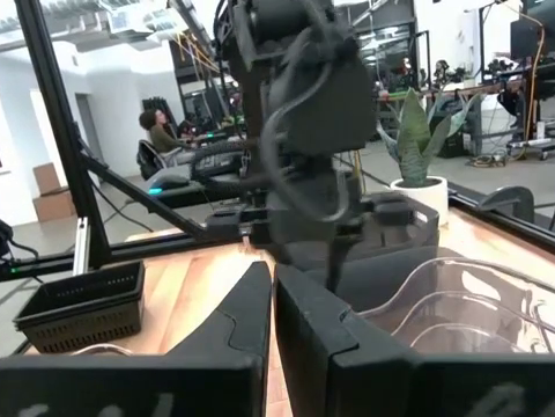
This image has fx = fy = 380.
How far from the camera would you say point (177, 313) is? I'd say 52.3 centimeters.
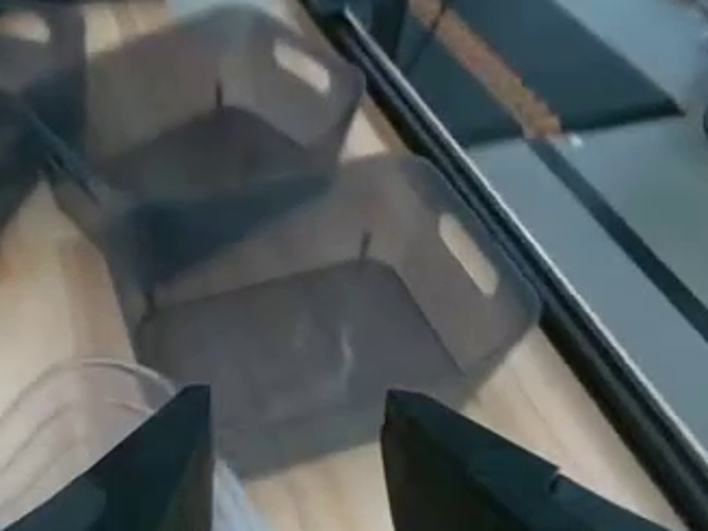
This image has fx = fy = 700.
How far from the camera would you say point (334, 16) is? I'd say 68.0 centimeters.
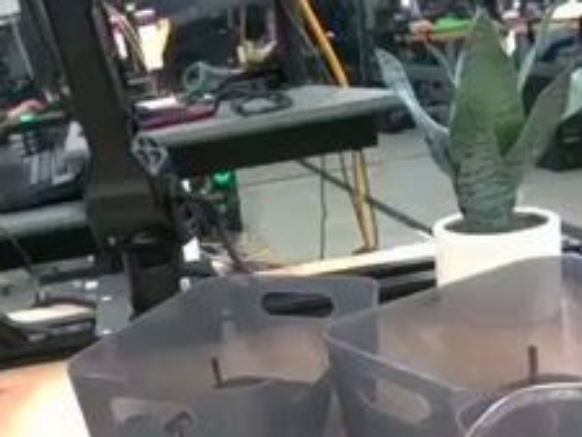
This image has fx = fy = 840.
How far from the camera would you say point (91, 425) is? I'd say 48.7 centimeters.
